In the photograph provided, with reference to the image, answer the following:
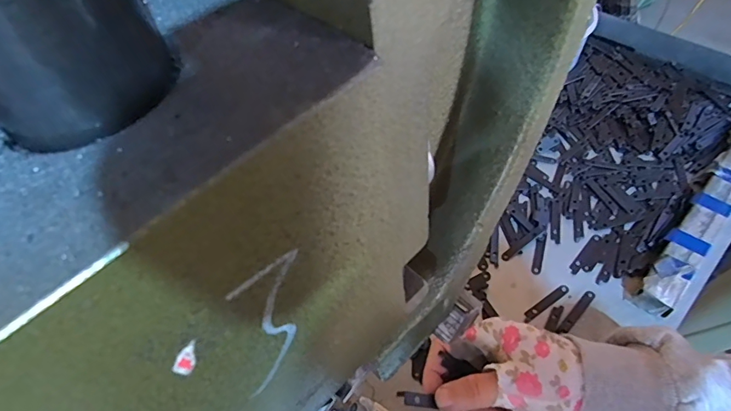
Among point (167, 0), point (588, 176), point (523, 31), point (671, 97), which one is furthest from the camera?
point (671, 97)

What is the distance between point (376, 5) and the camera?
0.243 feet

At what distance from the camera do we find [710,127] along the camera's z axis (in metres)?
0.506

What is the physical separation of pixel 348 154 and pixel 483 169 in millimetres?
96

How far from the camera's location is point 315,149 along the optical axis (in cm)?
7.8

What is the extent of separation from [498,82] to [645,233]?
0.366 meters

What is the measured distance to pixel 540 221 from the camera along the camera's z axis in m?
0.452

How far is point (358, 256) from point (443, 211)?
0.253 ft

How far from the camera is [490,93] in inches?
6.19

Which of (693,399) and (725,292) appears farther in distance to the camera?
(725,292)

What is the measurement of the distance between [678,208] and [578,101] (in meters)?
0.178

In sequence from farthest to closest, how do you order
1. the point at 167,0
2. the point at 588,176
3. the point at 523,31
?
1. the point at 588,176
2. the point at 523,31
3. the point at 167,0

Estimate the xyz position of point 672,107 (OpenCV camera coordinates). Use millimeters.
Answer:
(367, -117, 526)

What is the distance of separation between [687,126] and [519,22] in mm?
491

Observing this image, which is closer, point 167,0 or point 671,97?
point 167,0

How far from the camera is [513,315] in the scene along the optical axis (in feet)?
1.315

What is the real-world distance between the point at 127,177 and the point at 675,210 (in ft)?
1.672

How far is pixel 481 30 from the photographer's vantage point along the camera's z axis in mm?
148

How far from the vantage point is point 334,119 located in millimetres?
77

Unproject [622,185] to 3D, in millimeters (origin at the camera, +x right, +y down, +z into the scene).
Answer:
(276, -22, 472)

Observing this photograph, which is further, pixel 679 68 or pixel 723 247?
pixel 679 68

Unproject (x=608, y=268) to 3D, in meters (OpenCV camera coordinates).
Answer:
(0.231, 0.060, 0.417)

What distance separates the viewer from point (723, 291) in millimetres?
946
